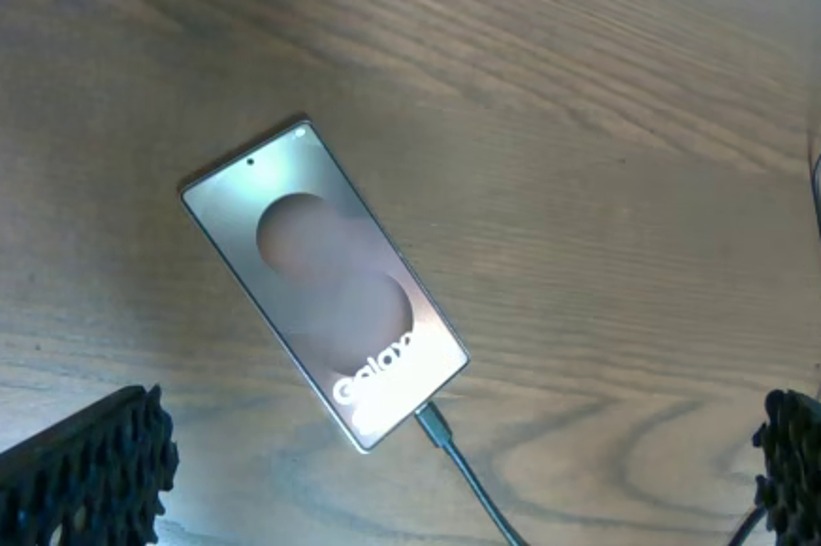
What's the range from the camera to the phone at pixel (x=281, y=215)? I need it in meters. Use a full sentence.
Looking through the camera, the phone at pixel (x=281, y=215) is about 0.319 meters away.

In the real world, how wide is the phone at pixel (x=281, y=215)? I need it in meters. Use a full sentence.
The real width of the phone at pixel (x=281, y=215) is roughly 0.076 meters.

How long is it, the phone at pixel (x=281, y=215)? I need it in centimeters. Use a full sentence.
Tip to tip, the phone at pixel (x=281, y=215) measures about 16.4 centimeters.

